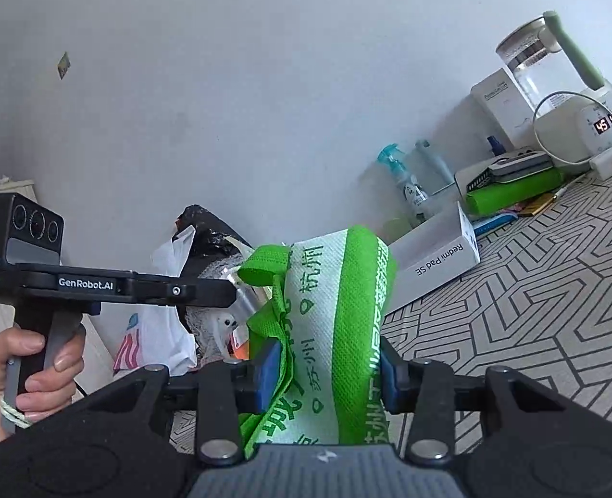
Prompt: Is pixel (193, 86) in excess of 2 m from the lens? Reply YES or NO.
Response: NO

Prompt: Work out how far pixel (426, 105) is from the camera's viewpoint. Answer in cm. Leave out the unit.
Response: 62.0

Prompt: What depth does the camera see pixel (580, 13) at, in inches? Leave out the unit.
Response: 17.4

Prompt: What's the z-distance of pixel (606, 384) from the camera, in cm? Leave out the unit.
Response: 11.6

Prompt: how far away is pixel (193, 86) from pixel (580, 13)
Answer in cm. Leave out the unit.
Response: 90.6

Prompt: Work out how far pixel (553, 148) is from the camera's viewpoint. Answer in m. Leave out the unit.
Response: 0.417

